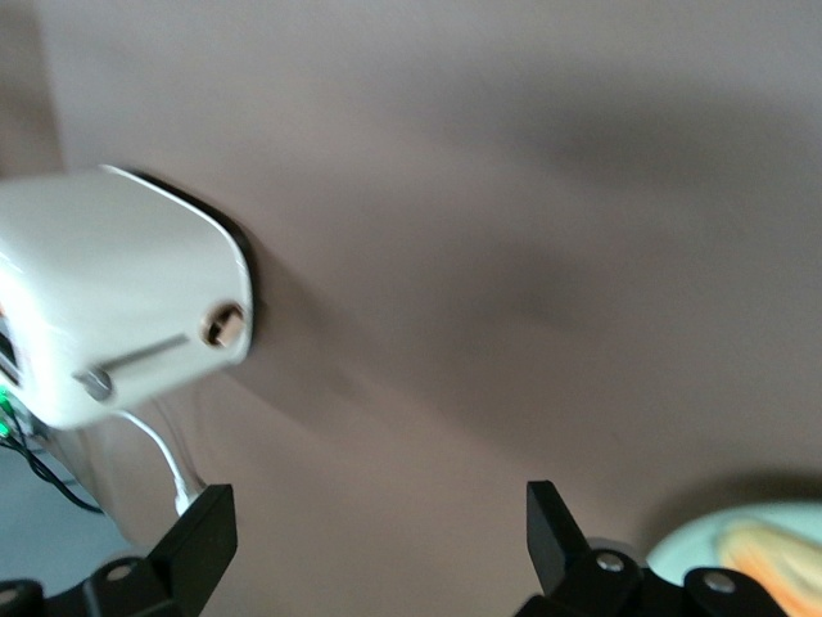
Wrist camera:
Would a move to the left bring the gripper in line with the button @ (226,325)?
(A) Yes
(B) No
A
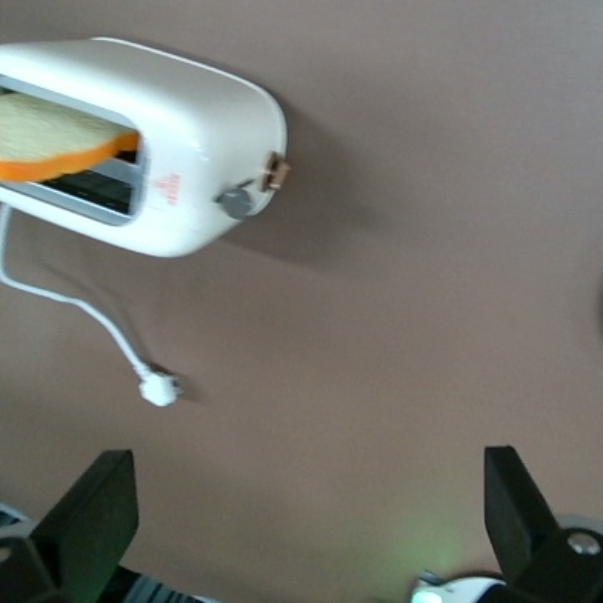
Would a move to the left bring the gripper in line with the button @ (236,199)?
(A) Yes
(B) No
A
